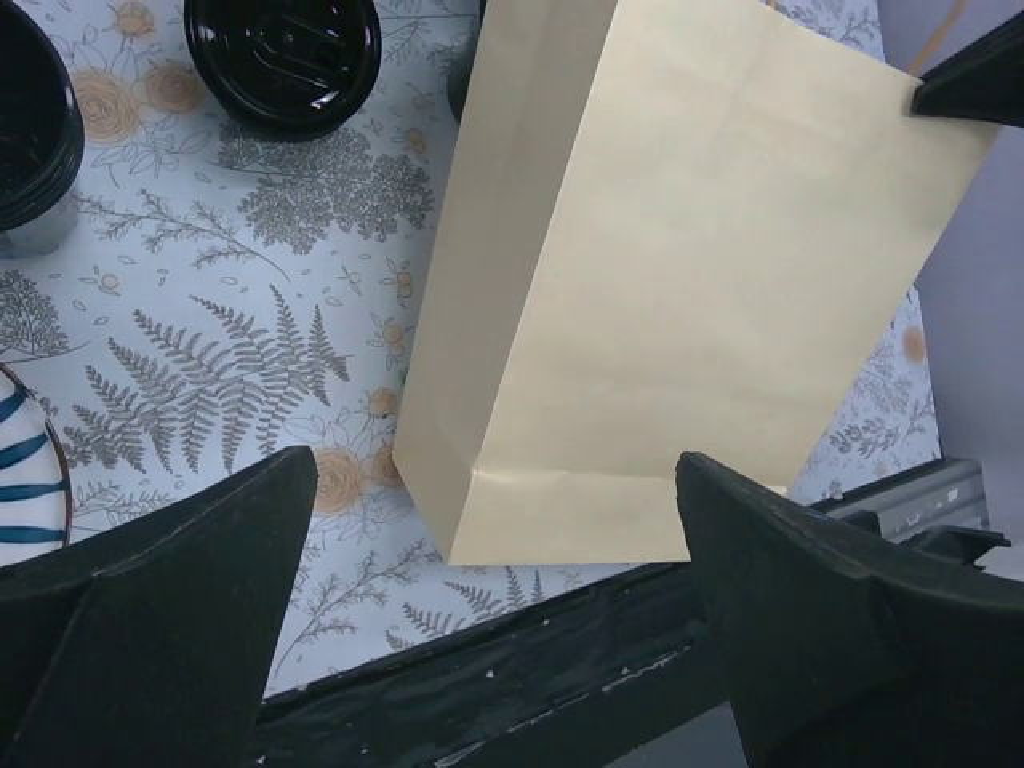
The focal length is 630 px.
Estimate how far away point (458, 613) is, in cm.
41.0
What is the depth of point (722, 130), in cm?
25.9
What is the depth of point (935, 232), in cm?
31.3
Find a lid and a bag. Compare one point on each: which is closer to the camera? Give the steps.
Lid: pixel (290, 64), depth ≈ 31.3 cm
Bag: pixel (698, 204), depth ≈ 27.0 cm
Depths: 27.0 < 31.3
Closer: bag
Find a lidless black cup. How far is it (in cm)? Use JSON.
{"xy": [40, 119], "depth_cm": 25.5}
